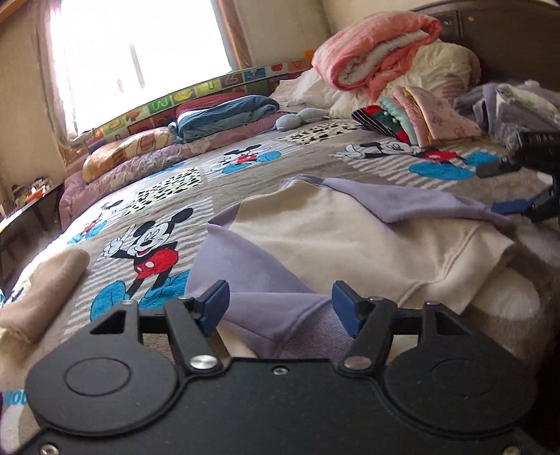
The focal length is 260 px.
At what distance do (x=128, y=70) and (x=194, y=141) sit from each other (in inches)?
36.82

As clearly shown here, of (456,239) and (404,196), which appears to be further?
(404,196)

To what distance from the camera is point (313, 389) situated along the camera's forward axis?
0.167 feet

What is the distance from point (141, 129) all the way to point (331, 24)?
1650 mm

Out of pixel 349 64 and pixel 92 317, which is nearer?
pixel 92 317

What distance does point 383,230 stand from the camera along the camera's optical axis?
11.41 inches

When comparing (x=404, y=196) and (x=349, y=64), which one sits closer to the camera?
(x=404, y=196)

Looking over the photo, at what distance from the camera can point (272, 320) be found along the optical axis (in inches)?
7.32

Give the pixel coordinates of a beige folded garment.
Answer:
(42, 291)

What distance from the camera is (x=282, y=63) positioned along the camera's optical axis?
161.9 centimetres

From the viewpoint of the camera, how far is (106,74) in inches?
51.15

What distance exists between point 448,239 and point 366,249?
0.306 ft

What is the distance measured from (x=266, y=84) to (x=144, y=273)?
1.687 m

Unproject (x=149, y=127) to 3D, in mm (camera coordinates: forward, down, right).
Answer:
(1506, -658, -888)

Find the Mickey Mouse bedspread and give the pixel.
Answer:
[151,196]

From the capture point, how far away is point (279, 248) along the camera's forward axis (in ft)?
1.019

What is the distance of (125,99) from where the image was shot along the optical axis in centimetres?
143.8

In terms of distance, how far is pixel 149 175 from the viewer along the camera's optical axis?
3.792 ft

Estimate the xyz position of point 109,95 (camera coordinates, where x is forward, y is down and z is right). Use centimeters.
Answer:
(136.7, -91.8, -121.2)
